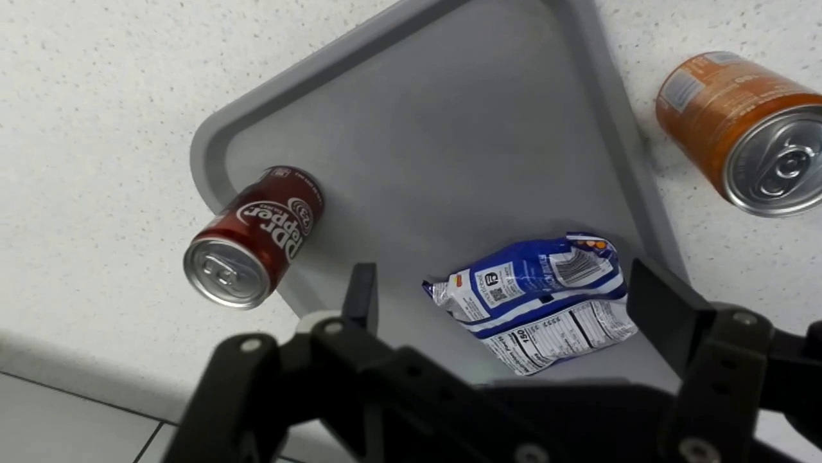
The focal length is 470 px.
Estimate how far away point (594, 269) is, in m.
0.32
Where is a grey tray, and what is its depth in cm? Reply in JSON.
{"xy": [452, 118], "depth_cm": 31.2}
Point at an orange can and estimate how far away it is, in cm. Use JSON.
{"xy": [737, 114], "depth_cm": 21.1}
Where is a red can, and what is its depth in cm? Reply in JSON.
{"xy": [244, 249], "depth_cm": 26.9}
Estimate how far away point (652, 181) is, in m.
0.31
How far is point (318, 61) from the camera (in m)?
0.31
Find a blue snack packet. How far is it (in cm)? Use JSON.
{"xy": [537, 296], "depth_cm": 33.6}
